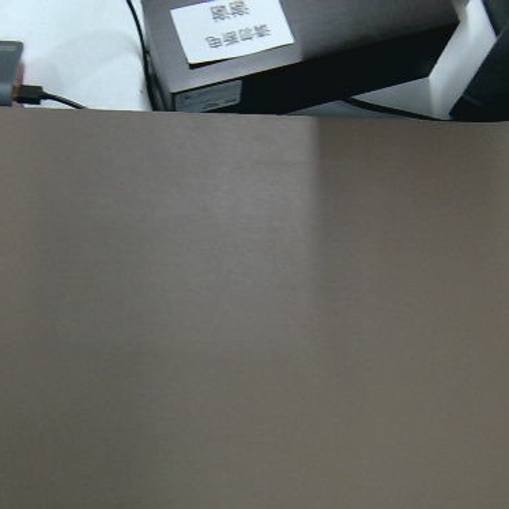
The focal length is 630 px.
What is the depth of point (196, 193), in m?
0.39
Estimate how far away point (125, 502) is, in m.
0.35
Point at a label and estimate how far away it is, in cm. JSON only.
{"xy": [218, 95], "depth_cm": 46.0}
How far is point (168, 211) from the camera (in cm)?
39.0
